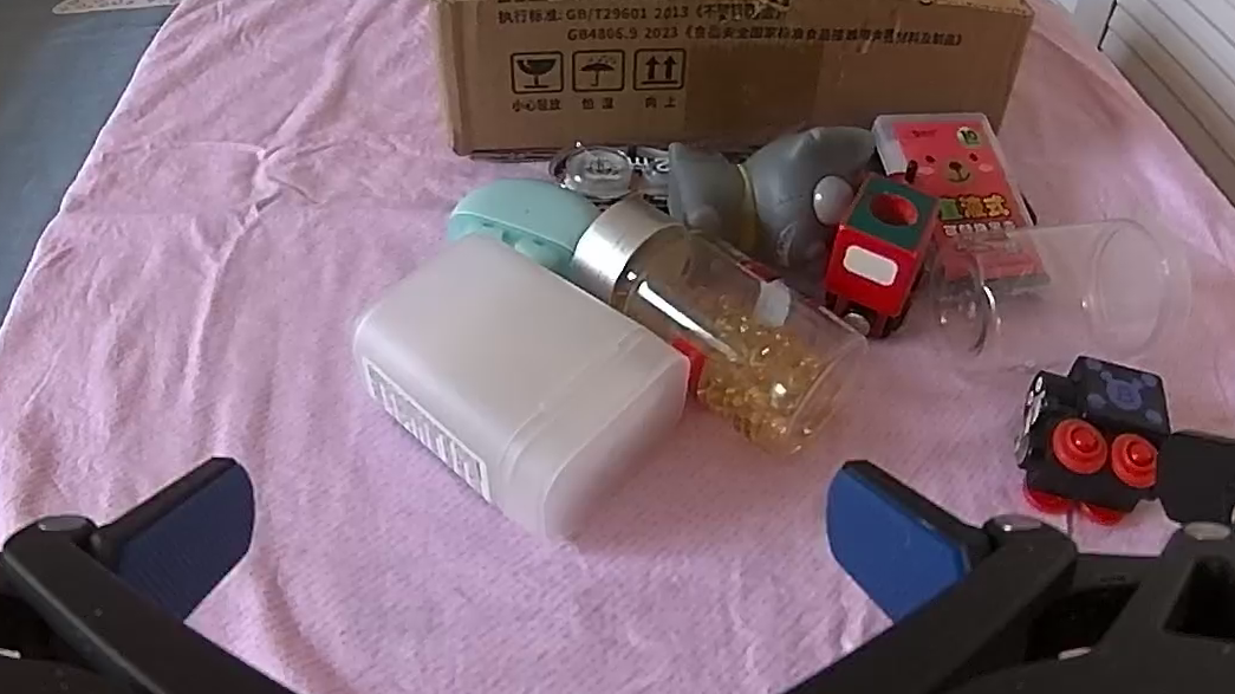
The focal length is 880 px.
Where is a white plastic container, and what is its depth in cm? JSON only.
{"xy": [528, 384], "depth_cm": 23.5}
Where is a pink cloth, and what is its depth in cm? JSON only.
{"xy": [272, 172], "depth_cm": 36.6}
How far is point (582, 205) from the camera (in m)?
0.318
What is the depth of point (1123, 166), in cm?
36.5
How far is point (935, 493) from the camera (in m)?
0.249
